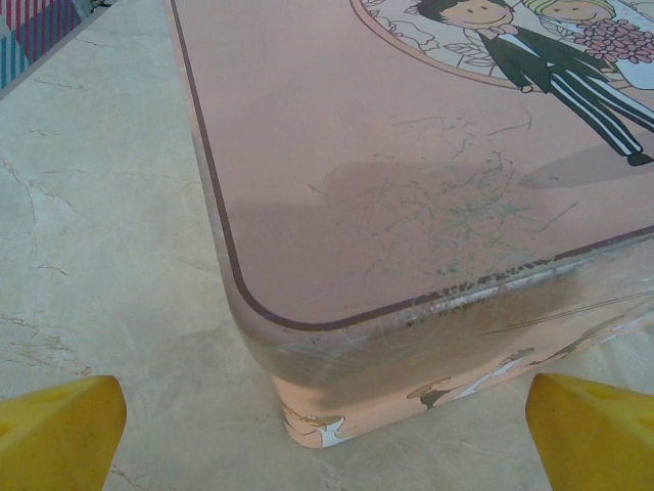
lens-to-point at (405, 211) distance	8 centimeters
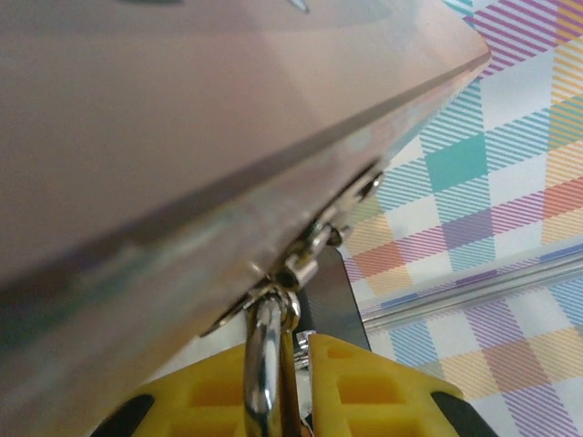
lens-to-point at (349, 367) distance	7 centimeters
